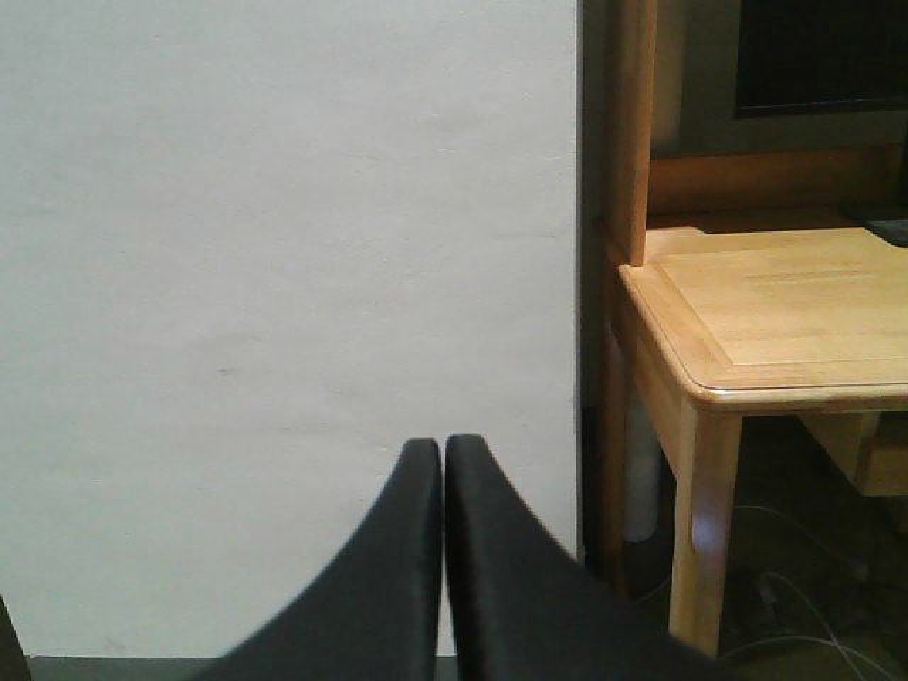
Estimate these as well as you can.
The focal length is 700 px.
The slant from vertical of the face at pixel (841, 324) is 90°.
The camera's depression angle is 26°.
